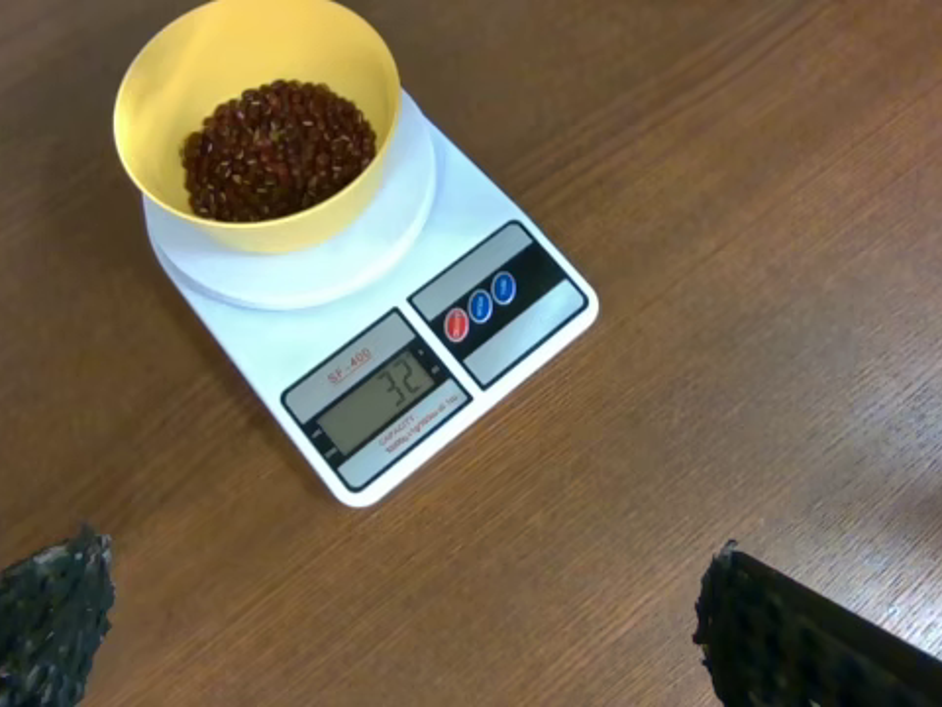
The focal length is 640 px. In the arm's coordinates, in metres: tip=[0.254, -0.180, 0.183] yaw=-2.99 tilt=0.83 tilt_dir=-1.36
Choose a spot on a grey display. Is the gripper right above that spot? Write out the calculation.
Grey display: pixel (364, 411)
Going straight down, the gripper lands at: (440, 595)
Offset right in the picture ≈ -0.033 m
Offset up in the picture ≈ 0.076 m
Picture right, in the arm's axes = (cos(yaw), sin(yaw)) = (cos(-2.99), sin(-2.99)) = (-0.989, -0.151)
Picture up, in the arm's axes = (-sin(yaw), cos(yaw)) = (0.151, -0.989)
Move = offset right · picture right + offset up · picture up = -0.033 · (-0.989, -0.151) + 0.076 · (0.151, -0.989) = (0.044, -0.070) m
Target = tip + move = (0.254, -0.180) + (0.044, -0.070) = (0.298, -0.250) m
Length of the move = √(0.044² + (-0.070)²) = 0.083 m
Lined up (within 0.02 m)? 0.083 ≥ 0.02, so no
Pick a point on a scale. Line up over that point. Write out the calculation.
Scale: pixel (385, 330)
Going straight down, the gripper lands at: (440, 595)
Offset right in the picture ≈ -0.024 m
Offset up in the picture ≈ 0.113 m
Picture right, in the arm's axes = (cos(yaw), sin(yaw)) = (cos(-2.99), sin(-2.99)) = (-0.989, -0.151)
Picture up, in the arm's axes = (-sin(yaw), cos(yaw)) = (0.151, -0.989)
Move = offset right · picture right + offset up · picture up = -0.024 · (-0.989, -0.151) + 0.113 · (0.151, -0.989) = (0.041, -0.108) m
Target = tip + move = (0.254, -0.180) + (0.041, -0.108) = (0.295, -0.288) m
Length of the move = √(0.041² + (-0.108)²) = 0.116 m
Lined up already (within 0.02 m)? 0.116 ≥ 0.02, so no
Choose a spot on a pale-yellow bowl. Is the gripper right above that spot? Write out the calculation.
Pale-yellow bowl: pixel (242, 42)
Going straight down, the gripper lands at: (440, 595)
Offset right in the picture ≈ -0.089 m
Offset up in the picture ≈ 0.238 m
Picture right, in the arm's axes = (cos(yaw), sin(yaw)) = (cos(-2.99), sin(-2.99)) = (-0.989, -0.151)
Picture up, in the arm's axes = (-sin(yaw), cos(yaw)) = (0.151, -0.989)
Move = offset right · picture right + offset up · picture up = -0.089 · (-0.989, -0.151) + 0.238 · (0.151, -0.989) = (0.124, -0.222) m
Target = tip + move = (0.254, -0.180) + (0.124, -0.222) = (0.378, -0.402) m
Length of the move = √(0.124² + (-0.222)²) = 0.254 m
Lined up (within 0.02 m)? 0.254 ≥ 0.02, so no
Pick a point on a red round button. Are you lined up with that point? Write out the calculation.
Red round button: pixel (456, 321)
Going straight down, the gripper lands at: (440, 595)
Offset right in the picture ≈ 0.008 m
Offset up in the picture ≈ 0.118 m
Picture right, in the arm's axes = (cos(yaw), sin(yaw)) = (cos(-2.99), sin(-2.99)) = (-0.989, -0.151)
Picture up, in the arm's axes = (-sin(yaw), cos(yaw)) = (0.151, -0.989)
Move = offset right · picture right + offset up · picture up = 0.008 · (-0.989, -0.151) + 0.118 · (0.151, -0.989) = (0.010, -0.118) m
Target = tip + move = (0.254, -0.180) + (0.010, -0.118) = (0.264, -0.298) m
Length of the move = √(0.010² + (-0.118)²) = 0.118 m
Lined up (within 0.02 m)? 0.118 ≥ 0.02, so no
